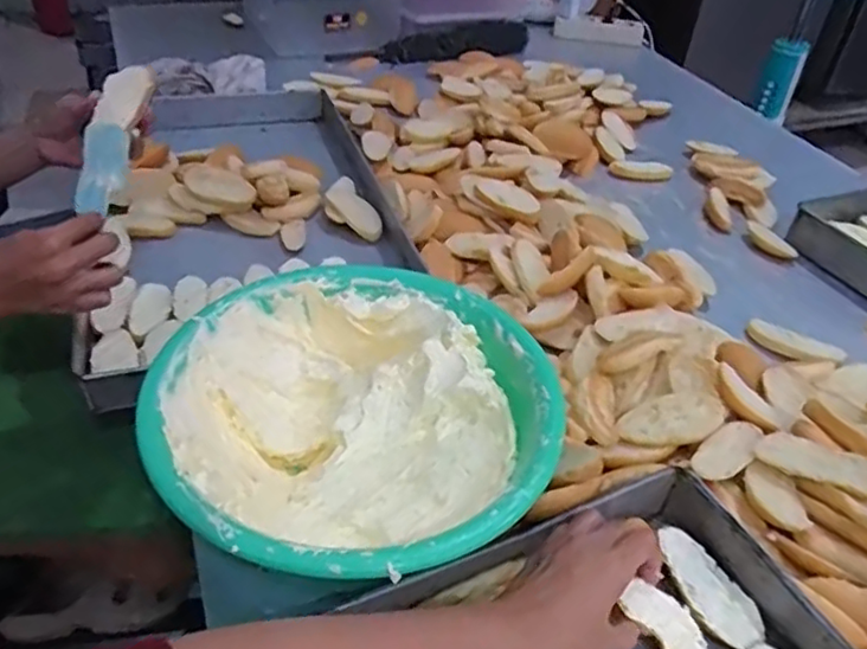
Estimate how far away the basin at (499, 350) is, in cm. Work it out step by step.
Edges: (136, 422), (565, 422)
Physical span: about 34.8 cm
Apparent span = 565 - 136 = 429 px
Focal length: about 700 px
Depth = focal length * physical span / apparent span = 700 * 34.8 / 429 = 56.8 cm
